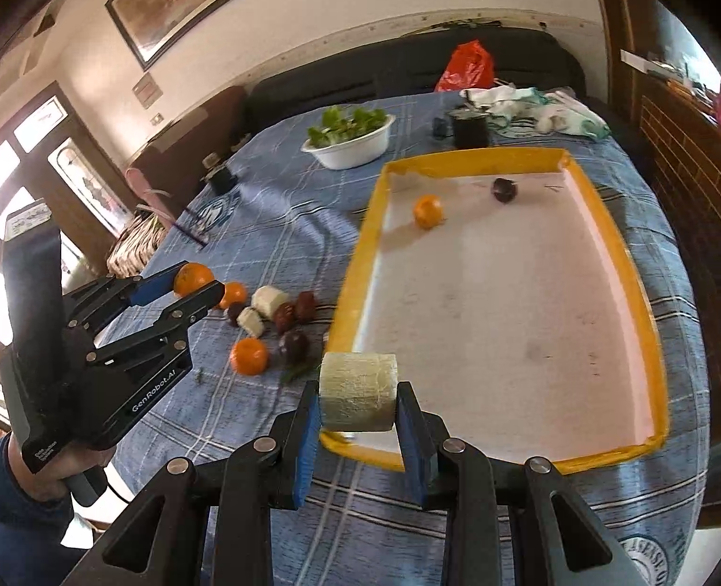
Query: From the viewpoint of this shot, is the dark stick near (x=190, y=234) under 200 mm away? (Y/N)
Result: N
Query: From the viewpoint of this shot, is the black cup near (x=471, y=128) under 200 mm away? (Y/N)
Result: N
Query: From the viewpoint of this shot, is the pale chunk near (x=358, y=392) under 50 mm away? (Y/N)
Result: N
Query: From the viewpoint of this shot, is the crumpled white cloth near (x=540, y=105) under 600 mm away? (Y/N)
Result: Y
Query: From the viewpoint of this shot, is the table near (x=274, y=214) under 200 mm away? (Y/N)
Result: N
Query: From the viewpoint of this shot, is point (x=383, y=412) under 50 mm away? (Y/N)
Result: N
